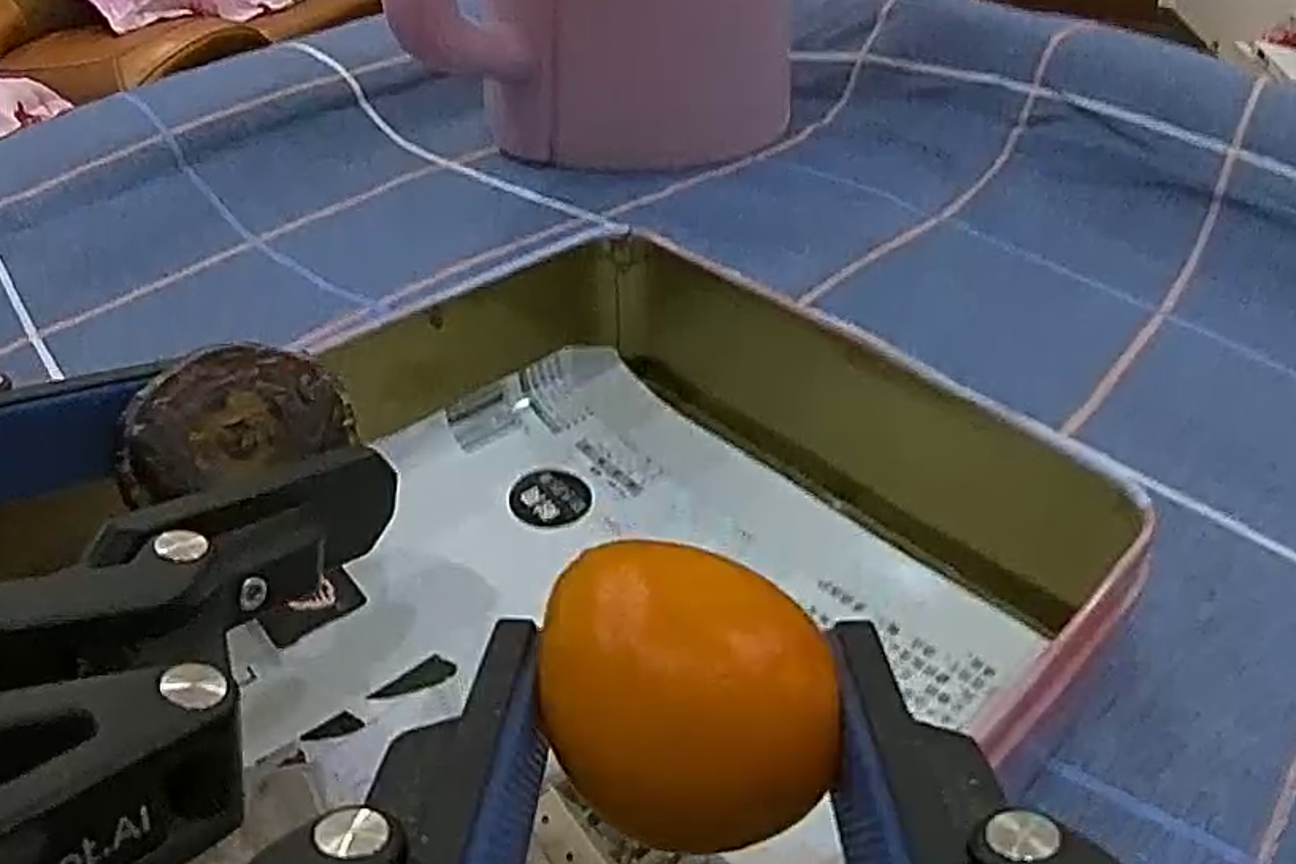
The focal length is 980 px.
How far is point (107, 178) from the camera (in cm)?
34.7
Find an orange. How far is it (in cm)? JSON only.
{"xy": [686, 682], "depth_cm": 9.8}
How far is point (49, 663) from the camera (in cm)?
8.6
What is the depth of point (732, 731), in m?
0.096
